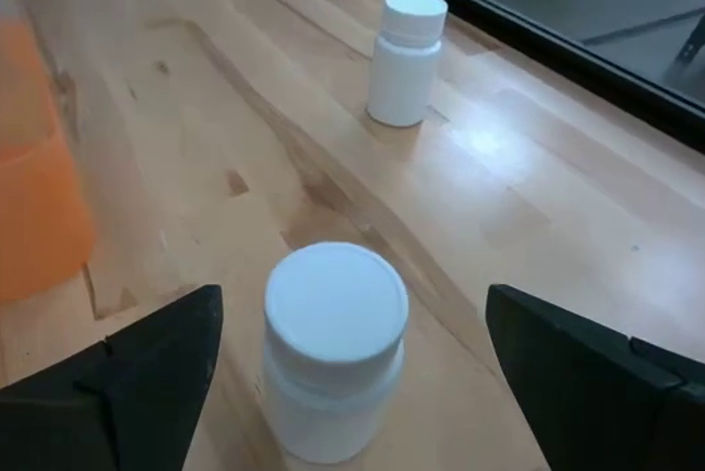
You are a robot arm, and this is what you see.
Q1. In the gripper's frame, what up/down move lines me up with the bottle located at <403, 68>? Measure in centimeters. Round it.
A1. 6 centimeters up.

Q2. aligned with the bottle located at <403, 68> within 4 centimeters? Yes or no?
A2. No.

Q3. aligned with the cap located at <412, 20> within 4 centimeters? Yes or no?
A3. No.

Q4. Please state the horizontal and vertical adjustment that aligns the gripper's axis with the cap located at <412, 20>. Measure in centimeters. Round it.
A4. 4 centimeters right / 8 centimeters up.

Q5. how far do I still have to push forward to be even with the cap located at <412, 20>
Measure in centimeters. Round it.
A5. 16 centimeters.

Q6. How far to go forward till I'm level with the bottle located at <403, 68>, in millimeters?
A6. 175 millimeters.

